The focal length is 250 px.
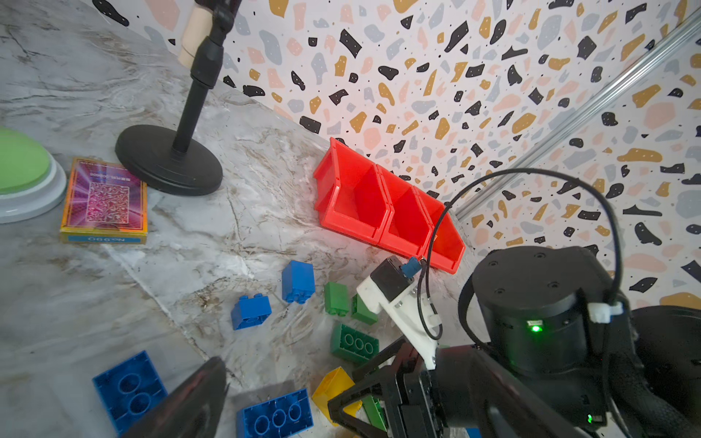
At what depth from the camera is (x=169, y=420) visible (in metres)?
0.065

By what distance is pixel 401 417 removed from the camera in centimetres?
18.7

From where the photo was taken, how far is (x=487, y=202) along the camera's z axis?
91.5cm

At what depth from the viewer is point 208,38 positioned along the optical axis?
251 mm

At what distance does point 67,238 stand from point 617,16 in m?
1.062

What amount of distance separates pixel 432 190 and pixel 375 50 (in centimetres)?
48.5

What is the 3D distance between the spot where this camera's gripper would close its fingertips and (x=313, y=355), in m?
0.228

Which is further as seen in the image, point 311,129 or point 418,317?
point 311,129

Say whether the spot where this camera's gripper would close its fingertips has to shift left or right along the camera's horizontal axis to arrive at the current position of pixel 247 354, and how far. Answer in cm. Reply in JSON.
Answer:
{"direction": "left", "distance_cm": 10.3}

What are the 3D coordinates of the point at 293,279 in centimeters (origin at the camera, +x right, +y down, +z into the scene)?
(-6.5, 5.6, 30.6)

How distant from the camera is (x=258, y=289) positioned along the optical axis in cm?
30.6

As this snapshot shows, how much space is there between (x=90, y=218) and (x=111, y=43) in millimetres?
350

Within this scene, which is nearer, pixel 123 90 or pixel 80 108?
pixel 80 108

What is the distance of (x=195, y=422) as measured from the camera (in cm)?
7.6

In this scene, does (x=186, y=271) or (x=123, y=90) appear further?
(x=123, y=90)

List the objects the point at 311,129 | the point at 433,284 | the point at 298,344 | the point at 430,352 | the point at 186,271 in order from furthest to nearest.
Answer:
1. the point at 311,129
2. the point at 433,284
3. the point at 298,344
4. the point at 186,271
5. the point at 430,352

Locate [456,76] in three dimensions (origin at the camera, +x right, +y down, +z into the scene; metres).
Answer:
(0.276, -0.363, 0.614)

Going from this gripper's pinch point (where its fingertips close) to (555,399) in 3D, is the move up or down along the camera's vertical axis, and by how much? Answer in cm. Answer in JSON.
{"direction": "down", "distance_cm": 5.0}

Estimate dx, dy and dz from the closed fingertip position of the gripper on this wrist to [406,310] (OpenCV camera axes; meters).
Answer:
(0.055, 0.015, 0.124)

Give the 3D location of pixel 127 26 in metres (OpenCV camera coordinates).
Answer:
(-0.405, -0.357, 0.456)

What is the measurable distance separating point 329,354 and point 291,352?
0.052 metres

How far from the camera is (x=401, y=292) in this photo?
22.0cm

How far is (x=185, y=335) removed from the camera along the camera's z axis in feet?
0.773

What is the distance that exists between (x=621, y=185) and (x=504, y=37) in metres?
0.481

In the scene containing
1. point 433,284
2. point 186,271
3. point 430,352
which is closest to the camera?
point 430,352

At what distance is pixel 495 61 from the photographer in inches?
23.69

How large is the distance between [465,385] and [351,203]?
1.300 feet
